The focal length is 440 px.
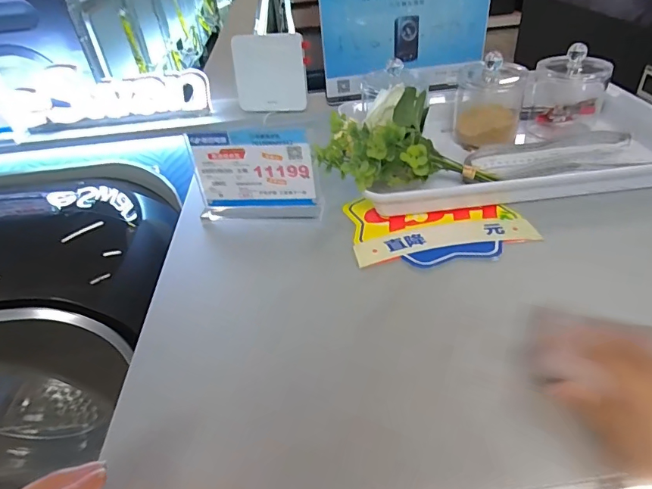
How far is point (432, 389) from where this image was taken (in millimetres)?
337

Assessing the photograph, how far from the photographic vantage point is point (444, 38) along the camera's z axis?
2.556ft

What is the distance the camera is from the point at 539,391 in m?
0.308

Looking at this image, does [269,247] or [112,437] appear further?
[269,247]

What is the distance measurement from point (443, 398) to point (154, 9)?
4.751 ft

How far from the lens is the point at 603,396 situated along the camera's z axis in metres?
0.287

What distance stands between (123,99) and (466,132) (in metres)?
0.589

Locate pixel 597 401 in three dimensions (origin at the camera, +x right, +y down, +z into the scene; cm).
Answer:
(18.2, 10.5, 28.6)

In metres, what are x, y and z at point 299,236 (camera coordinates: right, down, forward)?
(-0.031, -0.009, 0.516)

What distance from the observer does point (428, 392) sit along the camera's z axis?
13.26 inches

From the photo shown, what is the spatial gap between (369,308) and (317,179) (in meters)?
0.200

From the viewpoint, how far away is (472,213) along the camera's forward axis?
51.6 centimetres

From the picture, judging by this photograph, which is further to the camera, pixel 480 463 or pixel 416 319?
pixel 416 319

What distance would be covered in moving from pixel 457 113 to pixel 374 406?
487 mm

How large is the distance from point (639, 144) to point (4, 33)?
4.328ft

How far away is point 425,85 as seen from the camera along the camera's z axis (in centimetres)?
62.2

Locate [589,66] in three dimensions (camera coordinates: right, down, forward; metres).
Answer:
(0.371, -0.250, 0.601)

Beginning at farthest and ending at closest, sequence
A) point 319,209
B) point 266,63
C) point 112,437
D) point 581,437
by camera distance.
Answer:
point 266,63
point 319,209
point 112,437
point 581,437

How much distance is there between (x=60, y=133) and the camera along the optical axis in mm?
819

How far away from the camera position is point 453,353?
13.84 inches

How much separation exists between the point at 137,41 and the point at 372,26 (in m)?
0.712

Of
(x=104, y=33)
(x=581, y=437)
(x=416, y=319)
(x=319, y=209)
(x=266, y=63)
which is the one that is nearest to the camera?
(x=581, y=437)

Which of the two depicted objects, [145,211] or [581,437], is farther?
[145,211]
